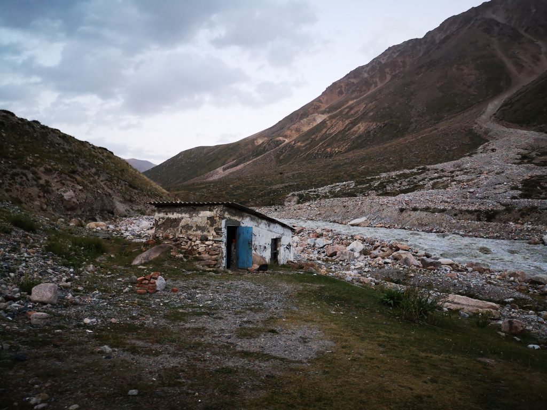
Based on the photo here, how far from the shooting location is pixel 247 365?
5.43 metres

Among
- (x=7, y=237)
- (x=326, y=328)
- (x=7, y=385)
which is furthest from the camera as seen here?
(x=7, y=237)

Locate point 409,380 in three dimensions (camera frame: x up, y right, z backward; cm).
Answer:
(-300, 233, -537)

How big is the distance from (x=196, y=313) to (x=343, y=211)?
28863mm

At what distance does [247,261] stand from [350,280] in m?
5.08

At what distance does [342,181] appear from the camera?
54969 mm

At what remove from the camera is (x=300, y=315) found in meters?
8.93

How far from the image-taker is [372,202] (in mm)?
34719

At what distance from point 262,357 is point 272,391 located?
1238 mm

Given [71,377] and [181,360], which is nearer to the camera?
[71,377]

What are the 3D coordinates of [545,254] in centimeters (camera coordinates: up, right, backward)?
(-292, 1609, -1856)

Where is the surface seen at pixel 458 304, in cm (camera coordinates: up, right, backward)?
(-368, 684, -1159)

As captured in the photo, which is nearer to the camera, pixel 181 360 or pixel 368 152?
pixel 181 360

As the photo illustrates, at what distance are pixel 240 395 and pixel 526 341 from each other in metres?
8.53

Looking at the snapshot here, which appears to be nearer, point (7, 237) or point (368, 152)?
point (7, 237)

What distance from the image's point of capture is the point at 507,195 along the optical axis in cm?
2989

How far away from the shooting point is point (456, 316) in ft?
34.3

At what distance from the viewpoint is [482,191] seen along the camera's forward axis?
32.7 meters

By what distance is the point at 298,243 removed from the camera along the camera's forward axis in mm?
24719

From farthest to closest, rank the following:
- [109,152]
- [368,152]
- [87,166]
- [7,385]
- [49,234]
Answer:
[368,152] > [109,152] > [87,166] > [49,234] > [7,385]

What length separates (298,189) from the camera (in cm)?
5481

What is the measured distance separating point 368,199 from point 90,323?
112ft

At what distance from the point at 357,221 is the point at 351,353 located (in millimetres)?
25153
